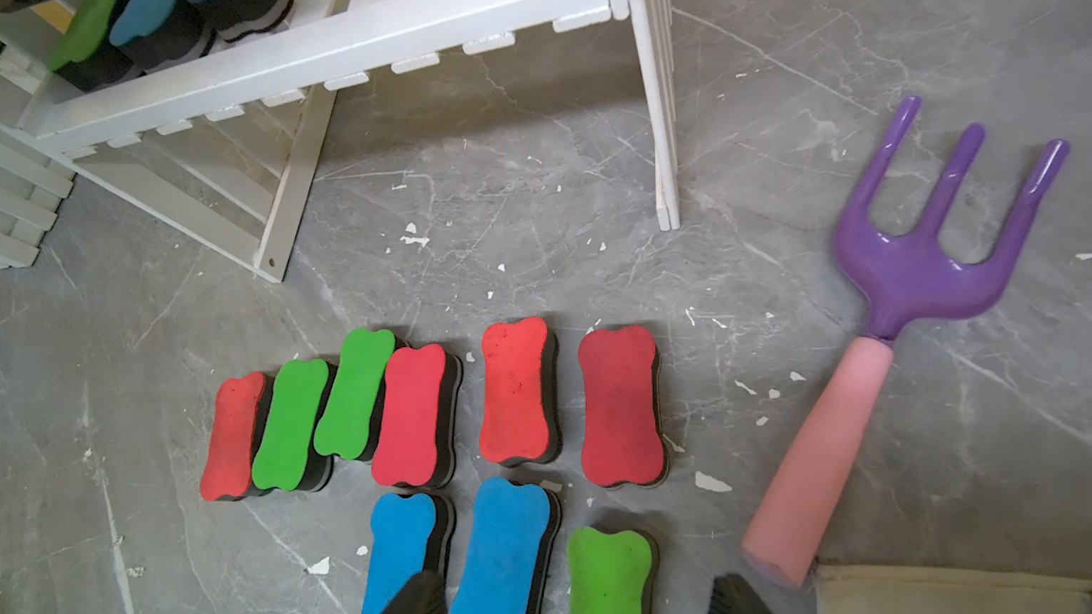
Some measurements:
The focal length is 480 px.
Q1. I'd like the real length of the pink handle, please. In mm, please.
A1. 104 mm

